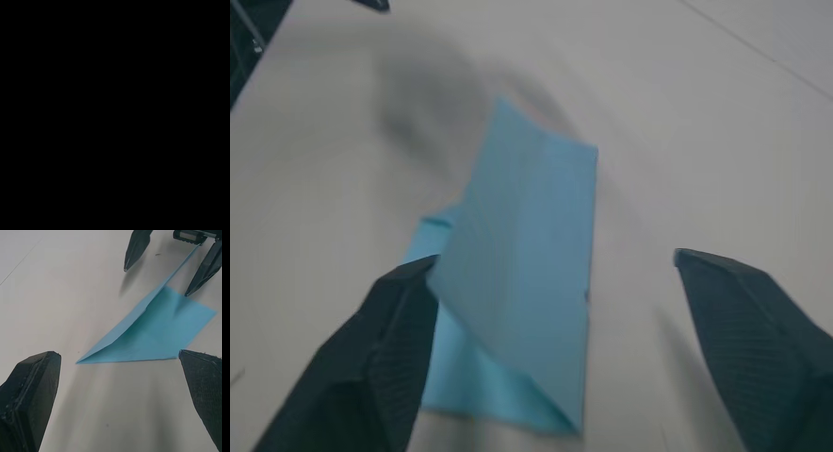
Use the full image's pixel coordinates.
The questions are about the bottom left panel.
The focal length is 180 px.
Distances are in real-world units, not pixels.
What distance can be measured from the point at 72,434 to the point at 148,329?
0.13 meters

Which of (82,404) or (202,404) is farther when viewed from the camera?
(82,404)

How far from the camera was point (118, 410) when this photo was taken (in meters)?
0.17

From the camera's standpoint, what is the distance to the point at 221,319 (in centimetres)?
20.0

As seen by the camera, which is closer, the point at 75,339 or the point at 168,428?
the point at 168,428

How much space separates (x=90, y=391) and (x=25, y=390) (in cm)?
12.4

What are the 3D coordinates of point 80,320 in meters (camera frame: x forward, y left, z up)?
(0.221, 0.037, 0.025)

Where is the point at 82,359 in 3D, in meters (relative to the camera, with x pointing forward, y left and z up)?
(0.193, 0.030, -0.019)

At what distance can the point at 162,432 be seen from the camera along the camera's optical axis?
0.15m

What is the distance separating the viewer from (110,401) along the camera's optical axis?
170 millimetres

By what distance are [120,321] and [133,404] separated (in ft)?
0.30

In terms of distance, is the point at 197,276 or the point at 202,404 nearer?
the point at 202,404

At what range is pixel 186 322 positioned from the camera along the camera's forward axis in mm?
198

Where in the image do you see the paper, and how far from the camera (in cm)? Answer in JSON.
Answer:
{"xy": [154, 336], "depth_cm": 19.5}

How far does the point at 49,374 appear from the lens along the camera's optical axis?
0.256 feet

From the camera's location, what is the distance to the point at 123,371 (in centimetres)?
18.4

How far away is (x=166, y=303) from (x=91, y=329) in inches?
3.59

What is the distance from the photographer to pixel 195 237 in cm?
19.3
